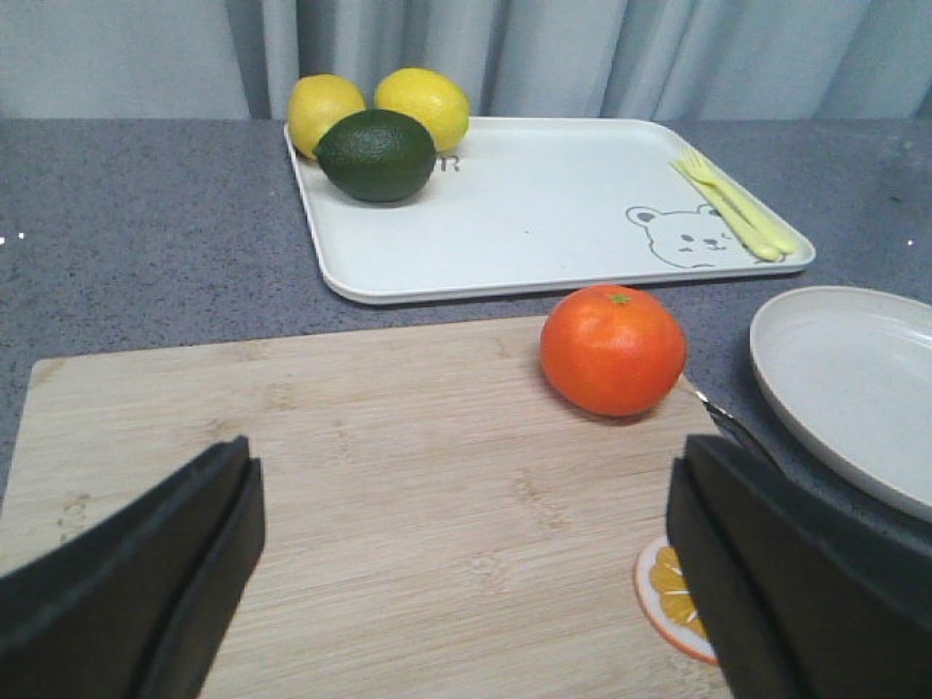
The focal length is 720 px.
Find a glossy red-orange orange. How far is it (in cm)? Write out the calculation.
Pixel: (613, 348)
Edges: (540, 350), (686, 350)
Size in pixels = 686 − 540 = 146 px
Real size ≈ 7.1 cm
Depth = focal length × real size ÷ size in pixels = 720 × 7.1 ÷ 146 = 35.0 cm
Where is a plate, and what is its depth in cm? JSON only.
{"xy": [839, 353], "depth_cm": 46.6}
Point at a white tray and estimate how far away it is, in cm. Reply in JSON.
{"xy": [542, 204], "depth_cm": 56.8}
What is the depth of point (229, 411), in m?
0.332
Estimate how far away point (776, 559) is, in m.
0.084
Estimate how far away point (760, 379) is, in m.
0.402
